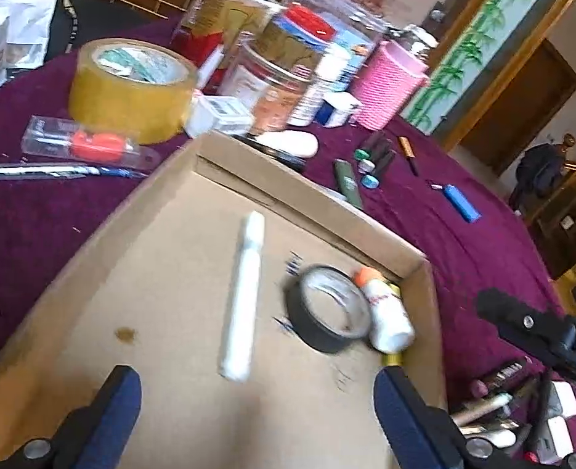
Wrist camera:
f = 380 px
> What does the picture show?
An open box with a few small items inside sits on a dark purple surface, with tape, jars, pens and other small things around it.
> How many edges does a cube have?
A cube has 12 edges.
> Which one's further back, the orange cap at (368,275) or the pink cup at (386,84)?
The pink cup
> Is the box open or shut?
The box is open at the top.
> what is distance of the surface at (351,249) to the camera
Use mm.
306 mm
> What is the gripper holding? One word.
Nothing
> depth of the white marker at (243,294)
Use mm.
215 mm
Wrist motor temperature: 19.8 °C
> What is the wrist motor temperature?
19.8 °C
